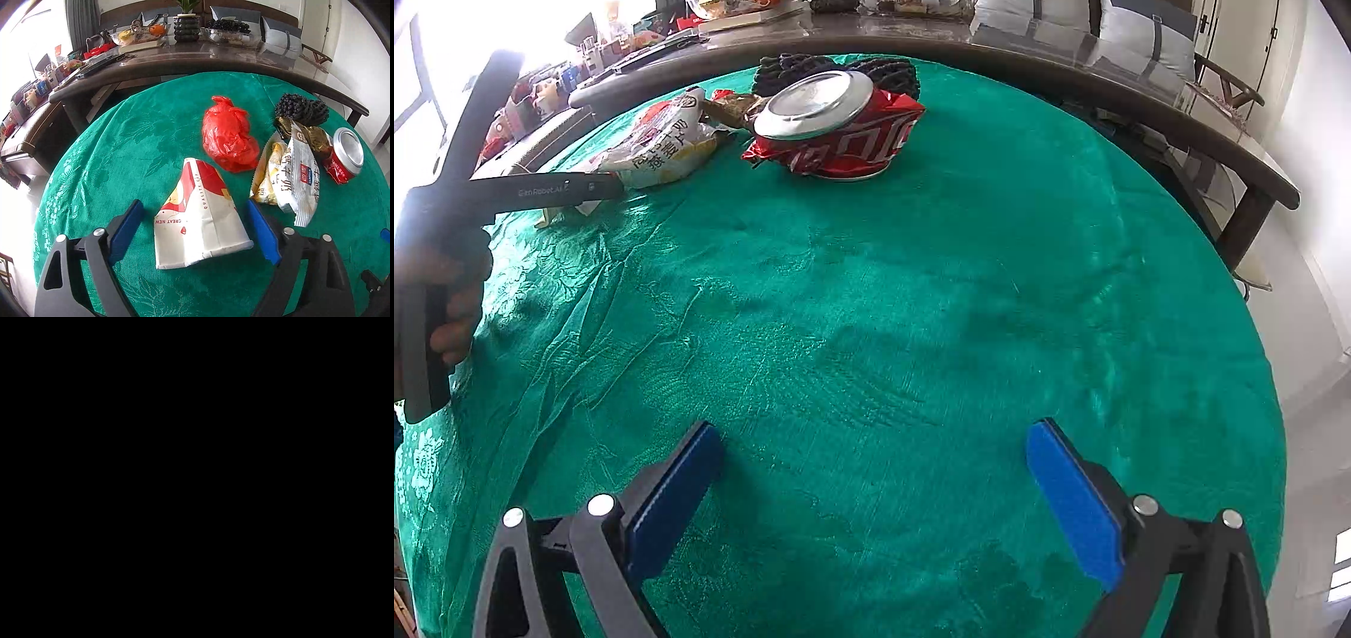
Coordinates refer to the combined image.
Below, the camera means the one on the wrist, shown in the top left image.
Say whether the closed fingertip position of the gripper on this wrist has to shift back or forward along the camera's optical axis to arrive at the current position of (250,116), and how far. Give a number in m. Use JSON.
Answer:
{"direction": "forward", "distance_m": 0.057}

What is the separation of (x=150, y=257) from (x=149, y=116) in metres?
0.163

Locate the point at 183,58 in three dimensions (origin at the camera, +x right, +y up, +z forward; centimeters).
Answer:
(-2.5, 22.7, 26.9)

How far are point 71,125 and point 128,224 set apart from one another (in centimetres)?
55.9

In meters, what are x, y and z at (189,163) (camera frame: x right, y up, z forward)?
(-0.004, 0.000, 0.118)

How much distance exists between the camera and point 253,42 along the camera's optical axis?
38.0 cm

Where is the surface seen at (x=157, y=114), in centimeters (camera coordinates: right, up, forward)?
(-5.0, 6.6, 18.8)

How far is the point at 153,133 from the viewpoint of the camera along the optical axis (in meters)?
0.166

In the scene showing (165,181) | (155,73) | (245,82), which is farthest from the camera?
(155,73)

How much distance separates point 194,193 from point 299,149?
0.295ft

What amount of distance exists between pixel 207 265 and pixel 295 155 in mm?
104

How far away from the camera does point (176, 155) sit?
14.7cm

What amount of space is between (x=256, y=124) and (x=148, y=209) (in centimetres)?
16.0

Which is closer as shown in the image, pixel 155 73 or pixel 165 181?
pixel 165 181

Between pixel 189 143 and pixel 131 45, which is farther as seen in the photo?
pixel 131 45

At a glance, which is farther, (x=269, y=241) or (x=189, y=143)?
(x=189, y=143)

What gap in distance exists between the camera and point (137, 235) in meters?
0.100

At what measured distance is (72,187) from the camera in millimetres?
120

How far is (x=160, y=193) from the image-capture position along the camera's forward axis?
12.2 cm

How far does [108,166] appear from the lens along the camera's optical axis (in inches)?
5.43

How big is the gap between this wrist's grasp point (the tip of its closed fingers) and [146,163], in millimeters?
59

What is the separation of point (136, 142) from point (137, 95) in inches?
4.53

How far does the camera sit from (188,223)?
0.285ft

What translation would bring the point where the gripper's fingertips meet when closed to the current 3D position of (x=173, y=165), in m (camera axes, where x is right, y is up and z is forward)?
(-0.020, 0.033, 0.009)

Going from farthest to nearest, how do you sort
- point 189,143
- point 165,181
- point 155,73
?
point 155,73 → point 189,143 → point 165,181

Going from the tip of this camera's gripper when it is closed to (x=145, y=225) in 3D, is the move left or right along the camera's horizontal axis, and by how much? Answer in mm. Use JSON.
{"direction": "left", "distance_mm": 39}

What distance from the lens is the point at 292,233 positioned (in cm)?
6.4
